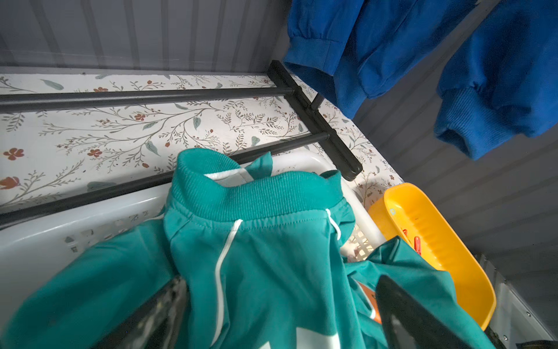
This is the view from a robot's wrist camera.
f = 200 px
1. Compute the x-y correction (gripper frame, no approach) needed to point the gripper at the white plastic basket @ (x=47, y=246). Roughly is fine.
Left 17 centimeters and down 2 centimeters.
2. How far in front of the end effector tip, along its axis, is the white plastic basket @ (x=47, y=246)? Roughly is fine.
4 centimeters.
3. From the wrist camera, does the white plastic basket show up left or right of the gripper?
Left.
